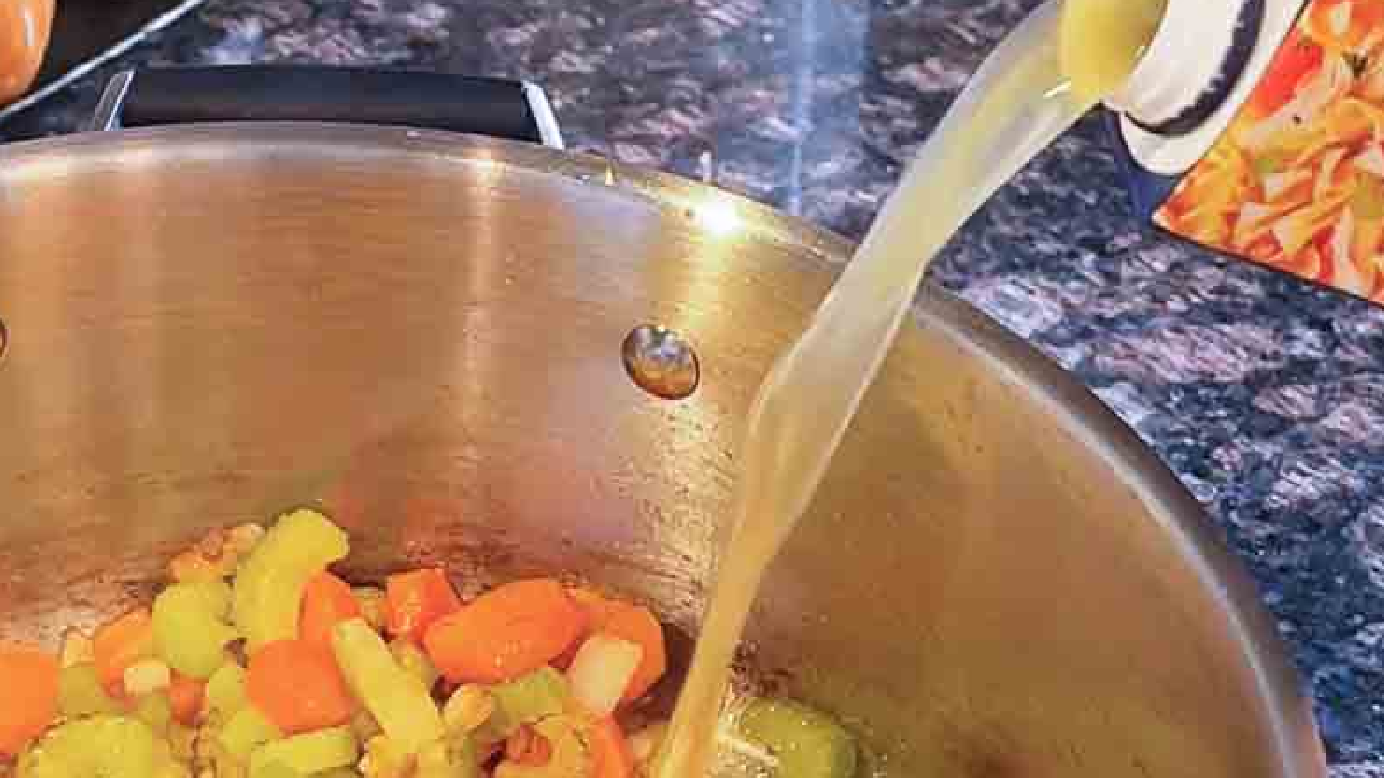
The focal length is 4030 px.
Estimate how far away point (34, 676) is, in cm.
77.0
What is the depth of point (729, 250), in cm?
70.2
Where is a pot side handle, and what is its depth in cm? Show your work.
Position in the image: (333, 103)
Endpoints: (99, 98), (552, 106)
Apparent span = √((552 - 99)² + (106 - 98)²) = 453 px
Actual span ≈ 8.2 cm
Distance from the camera = focal length × actual span / apparent span = 4030 × 8.2 / 453 = 72.9 cm
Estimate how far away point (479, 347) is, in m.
0.741
